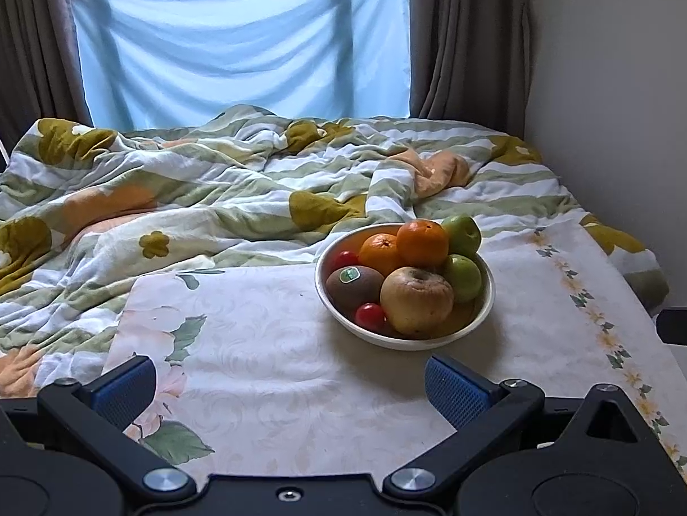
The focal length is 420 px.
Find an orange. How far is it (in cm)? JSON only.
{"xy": [423, 241], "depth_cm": 40.7}
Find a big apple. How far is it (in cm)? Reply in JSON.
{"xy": [416, 301], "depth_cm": 36.9}
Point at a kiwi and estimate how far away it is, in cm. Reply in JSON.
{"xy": [354, 287], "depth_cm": 41.6}
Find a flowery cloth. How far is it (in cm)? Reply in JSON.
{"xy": [261, 349], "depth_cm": 41.6}
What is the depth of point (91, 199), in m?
0.92
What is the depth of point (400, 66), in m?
1.50
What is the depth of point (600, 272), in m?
0.45
